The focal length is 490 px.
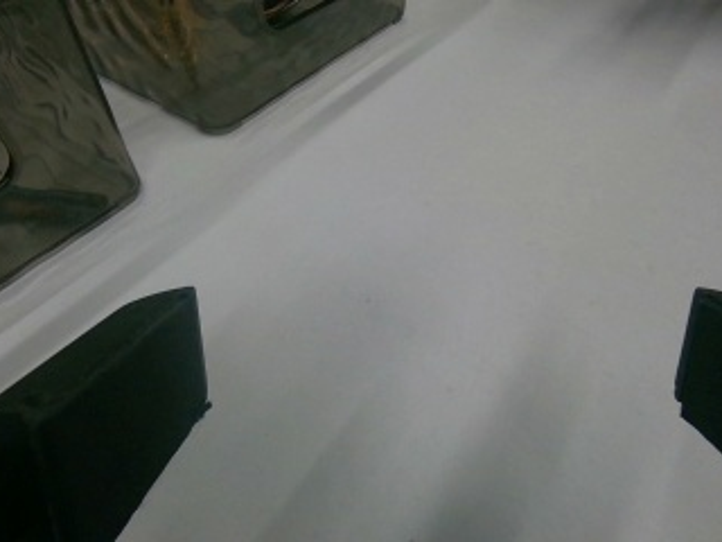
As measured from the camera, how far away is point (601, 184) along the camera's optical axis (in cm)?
20.1

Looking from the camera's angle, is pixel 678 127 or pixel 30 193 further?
pixel 678 127

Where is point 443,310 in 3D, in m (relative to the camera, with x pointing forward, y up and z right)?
(0.161, -0.013, 0.027)

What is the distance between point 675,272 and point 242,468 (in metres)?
0.16

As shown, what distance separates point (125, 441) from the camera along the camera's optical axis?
0.230 ft

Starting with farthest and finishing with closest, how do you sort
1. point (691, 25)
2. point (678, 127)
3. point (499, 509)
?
point (691, 25)
point (678, 127)
point (499, 509)

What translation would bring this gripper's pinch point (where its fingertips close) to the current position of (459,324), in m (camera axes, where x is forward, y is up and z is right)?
(0.046, -0.010, 0.015)

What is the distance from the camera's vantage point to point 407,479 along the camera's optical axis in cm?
12.9

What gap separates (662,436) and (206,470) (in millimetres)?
127

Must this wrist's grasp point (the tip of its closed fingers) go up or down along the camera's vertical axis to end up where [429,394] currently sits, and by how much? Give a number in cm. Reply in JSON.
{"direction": "down", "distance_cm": 2.9}

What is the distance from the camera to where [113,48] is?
21.7 centimetres

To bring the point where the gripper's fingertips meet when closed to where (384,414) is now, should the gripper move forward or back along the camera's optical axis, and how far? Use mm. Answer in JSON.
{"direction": "forward", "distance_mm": 27}

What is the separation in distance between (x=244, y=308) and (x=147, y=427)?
0.287ft

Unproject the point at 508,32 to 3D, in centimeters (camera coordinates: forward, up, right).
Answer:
(27.8, 13.8, 8.6)

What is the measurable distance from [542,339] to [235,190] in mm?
126

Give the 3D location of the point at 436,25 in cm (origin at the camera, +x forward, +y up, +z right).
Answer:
(28.0, 14.2, 4.4)

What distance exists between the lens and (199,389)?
0.272ft

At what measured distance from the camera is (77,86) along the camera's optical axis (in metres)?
0.16

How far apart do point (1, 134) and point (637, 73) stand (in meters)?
0.28

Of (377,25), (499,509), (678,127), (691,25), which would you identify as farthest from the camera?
(691,25)

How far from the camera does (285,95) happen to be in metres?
0.23

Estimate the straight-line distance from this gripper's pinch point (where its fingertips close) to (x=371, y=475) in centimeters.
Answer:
5.2

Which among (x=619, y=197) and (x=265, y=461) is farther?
(x=619, y=197)

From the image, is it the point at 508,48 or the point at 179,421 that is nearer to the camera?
the point at 179,421

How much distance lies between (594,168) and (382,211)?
0.10m

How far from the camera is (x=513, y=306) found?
0.16 meters

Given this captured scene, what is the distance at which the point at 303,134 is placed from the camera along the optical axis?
21.5cm
